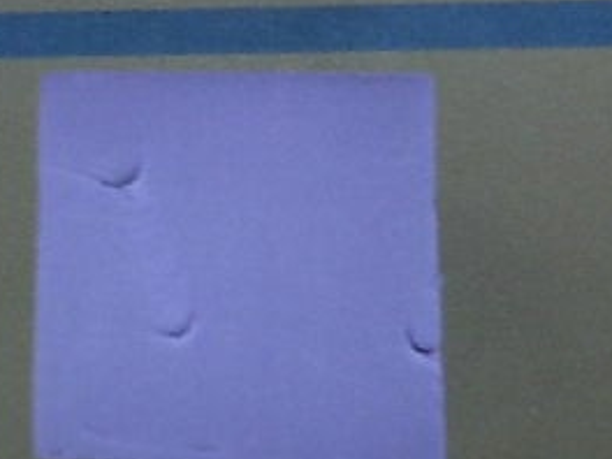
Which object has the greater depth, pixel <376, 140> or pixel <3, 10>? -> Pixel <3, 10>
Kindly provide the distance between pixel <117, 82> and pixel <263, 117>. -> Approx. 1.0 inches
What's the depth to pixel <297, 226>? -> Approx. 7.1 inches
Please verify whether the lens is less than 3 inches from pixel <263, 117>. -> No
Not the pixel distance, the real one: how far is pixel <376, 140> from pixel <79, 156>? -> Approx. 2.0 inches
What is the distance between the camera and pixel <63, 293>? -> Approx. 6.9 inches
